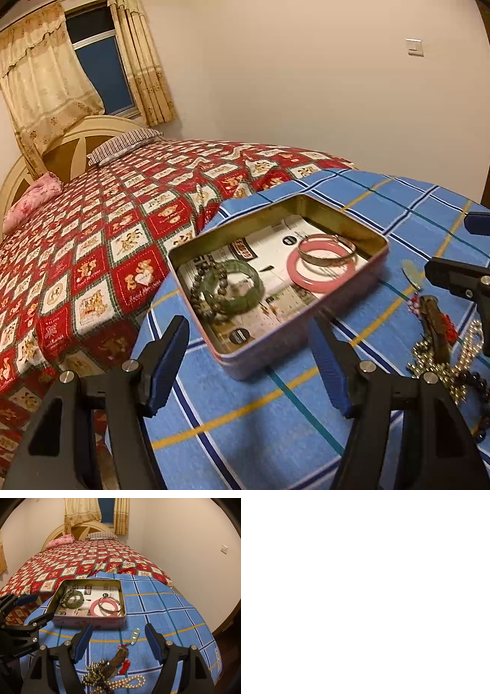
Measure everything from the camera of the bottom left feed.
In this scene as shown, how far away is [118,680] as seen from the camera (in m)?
0.132

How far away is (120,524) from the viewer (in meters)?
1.559

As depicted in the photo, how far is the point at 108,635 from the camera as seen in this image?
0.676 feet

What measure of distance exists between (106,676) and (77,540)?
7.663ft

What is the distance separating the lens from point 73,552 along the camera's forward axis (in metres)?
0.766

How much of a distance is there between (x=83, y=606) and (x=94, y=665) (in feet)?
0.565

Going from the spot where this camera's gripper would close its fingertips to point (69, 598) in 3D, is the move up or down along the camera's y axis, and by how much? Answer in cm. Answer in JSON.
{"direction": "up", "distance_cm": 4.4}

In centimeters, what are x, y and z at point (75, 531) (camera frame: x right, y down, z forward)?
(-95.1, -156.7, 148.4)

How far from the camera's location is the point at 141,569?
477 mm

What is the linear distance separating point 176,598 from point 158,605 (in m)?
0.098

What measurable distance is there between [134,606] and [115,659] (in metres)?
0.169

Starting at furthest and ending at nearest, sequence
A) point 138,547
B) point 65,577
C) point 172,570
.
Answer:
point 138,547 → point 172,570 → point 65,577

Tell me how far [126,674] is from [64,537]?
7.119 ft

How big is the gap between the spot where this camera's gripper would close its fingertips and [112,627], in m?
0.091

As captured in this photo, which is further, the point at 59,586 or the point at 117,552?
the point at 117,552

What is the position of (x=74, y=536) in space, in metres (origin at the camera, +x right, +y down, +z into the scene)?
(-0.977, -1.470, 1.567)

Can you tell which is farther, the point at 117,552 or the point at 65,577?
the point at 117,552

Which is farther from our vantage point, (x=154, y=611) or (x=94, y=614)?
(x=154, y=611)

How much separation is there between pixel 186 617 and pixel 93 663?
0.294 meters

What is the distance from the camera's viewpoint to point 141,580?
0.361 m

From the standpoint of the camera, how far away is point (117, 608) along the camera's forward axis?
26.0 centimetres

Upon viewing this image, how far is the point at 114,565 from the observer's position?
477mm

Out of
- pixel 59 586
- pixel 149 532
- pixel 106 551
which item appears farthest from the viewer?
pixel 149 532

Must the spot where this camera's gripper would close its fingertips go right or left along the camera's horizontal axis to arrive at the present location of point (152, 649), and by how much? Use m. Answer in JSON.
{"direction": "right", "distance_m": 0.036}

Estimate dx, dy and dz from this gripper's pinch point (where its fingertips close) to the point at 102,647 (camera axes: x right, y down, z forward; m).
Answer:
(-0.035, 0.066, 0.055)

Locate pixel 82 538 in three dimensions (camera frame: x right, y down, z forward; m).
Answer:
(-0.808, -1.423, 1.659)

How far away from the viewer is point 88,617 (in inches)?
7.21
